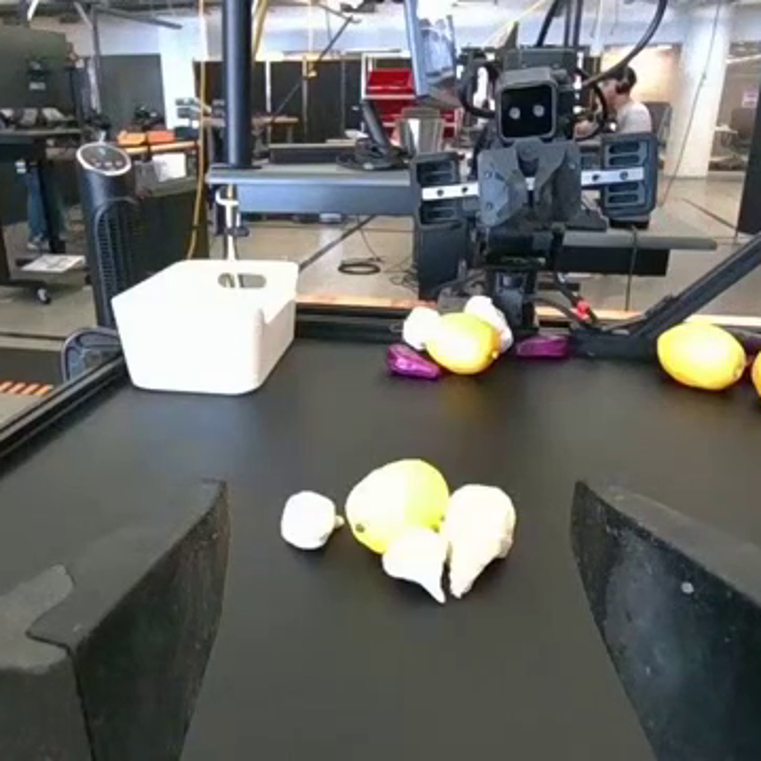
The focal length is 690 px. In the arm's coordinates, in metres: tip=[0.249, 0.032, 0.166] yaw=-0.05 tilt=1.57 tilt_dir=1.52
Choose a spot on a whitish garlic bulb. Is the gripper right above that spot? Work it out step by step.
Whitish garlic bulb: pixel (417, 550)
Where the gripper would land: below the image
Gap right in the image ≈ 0.030 m
Gap up in the image ≈ 0.215 m
Image right, in the arm's axes = (cos(yaw), sin(yaw)) = (cos(-0.05), sin(-0.05)) = (0.999, -0.050)
Image up, in the arm's axes = (-sin(yaw), cos(yaw)) = (0.050, 0.999)
Move = gap right * image right + gap up * image up = 0.030 * (0.999, -0.050) + 0.215 * (0.050, 0.999) = (0.041, 0.213) m
Target = tip + move = (0.249, 0.032) + (0.041, 0.213) = (0.290, 0.245) m
Length of the move = sqrt(0.041^2 + 0.213^2) = 0.217 m
Lined up (within 0.02 m)? 0.217 >= 0.02, so no
